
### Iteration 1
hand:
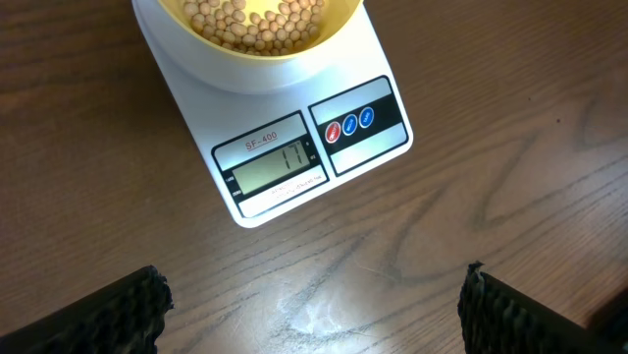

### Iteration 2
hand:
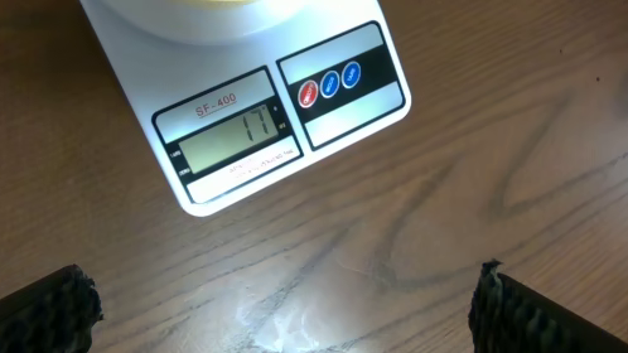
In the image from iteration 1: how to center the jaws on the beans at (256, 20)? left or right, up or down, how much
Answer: left 3.6 cm, up 7.2 cm
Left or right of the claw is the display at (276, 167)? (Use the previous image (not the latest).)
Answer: left
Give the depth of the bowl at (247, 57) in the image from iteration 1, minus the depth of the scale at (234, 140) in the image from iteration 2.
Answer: -6.9 cm
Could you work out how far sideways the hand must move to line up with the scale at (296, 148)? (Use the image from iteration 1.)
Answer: left 1.4 cm
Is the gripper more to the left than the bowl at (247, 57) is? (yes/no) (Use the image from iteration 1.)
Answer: no
